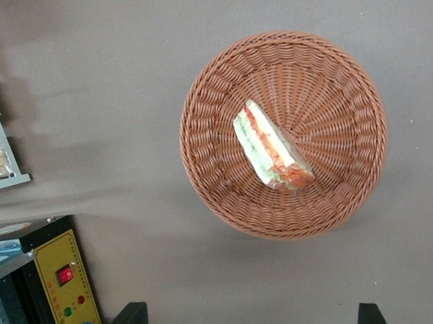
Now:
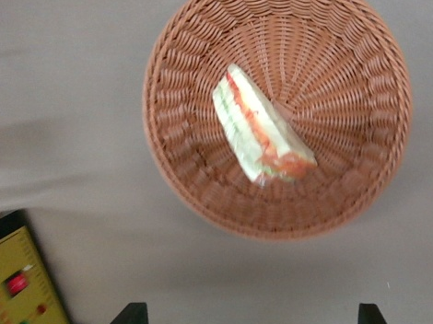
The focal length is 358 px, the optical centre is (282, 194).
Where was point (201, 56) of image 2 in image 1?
[225, 93]
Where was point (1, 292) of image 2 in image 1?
[54, 280]
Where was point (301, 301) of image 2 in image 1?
[301, 297]
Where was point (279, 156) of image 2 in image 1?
[286, 166]
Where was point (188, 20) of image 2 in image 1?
[218, 67]
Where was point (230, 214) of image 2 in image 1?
[244, 218]
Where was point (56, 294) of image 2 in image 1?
[92, 289]
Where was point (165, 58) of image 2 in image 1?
[199, 94]
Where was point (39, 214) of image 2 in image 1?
[85, 219]
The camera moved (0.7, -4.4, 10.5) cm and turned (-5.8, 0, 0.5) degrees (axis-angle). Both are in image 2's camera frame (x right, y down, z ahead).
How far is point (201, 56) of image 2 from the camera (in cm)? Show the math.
In image 1: (225, 93)
Lens distortion: small
With the camera's turn undone = (225, 93) rotated by (5.8, 0, -0.5) degrees = (222, 53)
Disparity in x = 222 − 201 = 21 px
Pixels from centre = 222 − 282 = -60 px
Depth = (focal length × move right − pixels from centre × move ahead) ÷ disparity = (358 × 0.7 − (-60) × 10.5) ÷ 21 = (250.6 − (-630)) ÷ 21 = 880.6 ÷ 21 = 41.9 cm
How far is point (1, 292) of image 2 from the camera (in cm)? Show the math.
In image 1: (54, 280)
Lens distortion: small
With the camera's turn undone = (54, 280) rotated by (5.8, 0, -0.5) degrees = (59, 244)
Disparity in x = 59 − 1 = 58 px
Pixels from centre = 59 − 282 = -223 px
Depth = (focal length × move right − pixels from centre × move ahead) ÷ disparity = (358 × 0.7 − (-223) × 10.5) ÷ 58 = (250.6 − (-2341.5)) ÷ 58 = 2592.1 ÷ 58 = 44.7 cm
